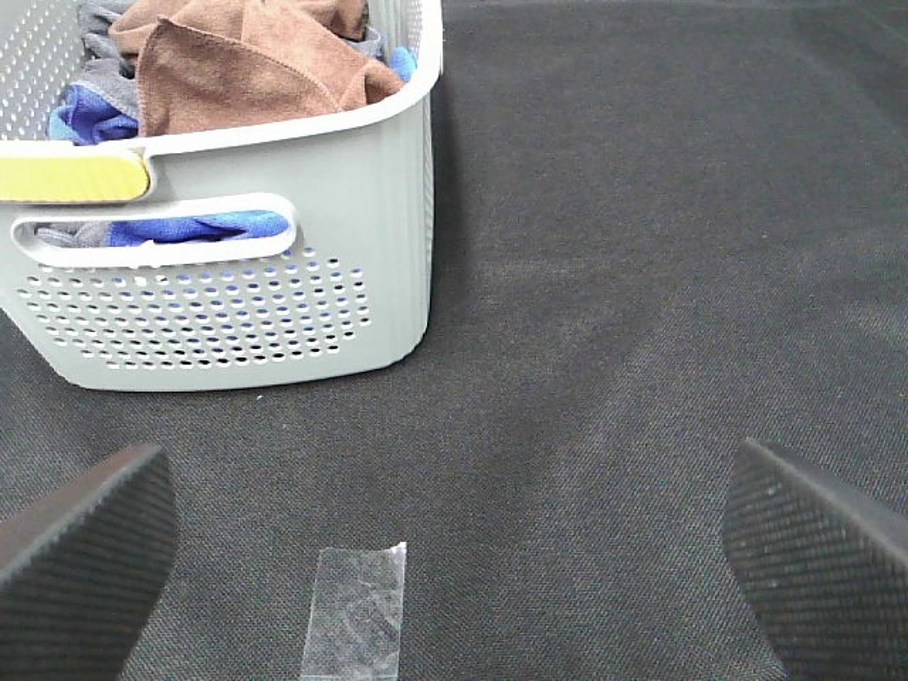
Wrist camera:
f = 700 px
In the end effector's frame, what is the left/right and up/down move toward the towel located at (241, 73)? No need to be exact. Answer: Left: 127 mm, then up: 54 mm.
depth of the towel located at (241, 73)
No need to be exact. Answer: 444 mm.
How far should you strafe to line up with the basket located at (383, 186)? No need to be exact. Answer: Left: 28 mm.
